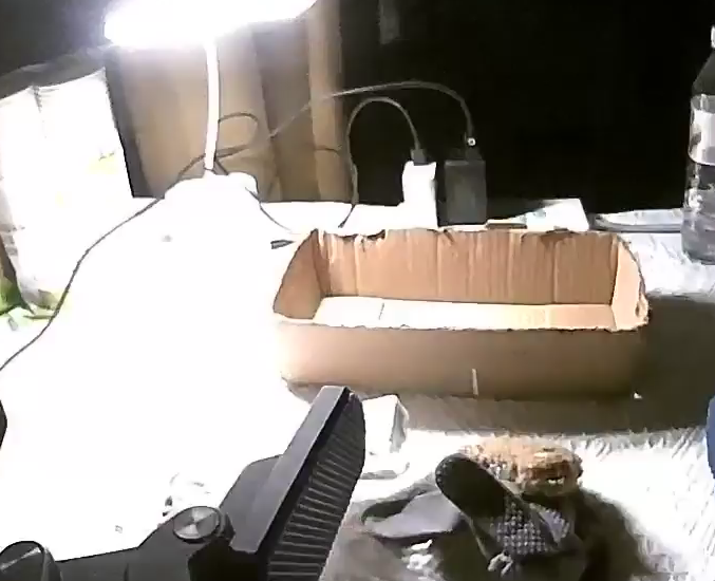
Out of the spot at pixel (11, 192) and the spot at pixel (497, 100), the one further from the camera is the spot at pixel (497, 100).
From the lens, the spot at pixel (191, 111) is about 75.6 cm away.
From the camera's viewpoint, the closer of the spot at pixel (483, 68) and the spot at pixel (396, 354) is the spot at pixel (396, 354).
From the lens, the spot at pixel (481, 82) is about 85.1 cm away.
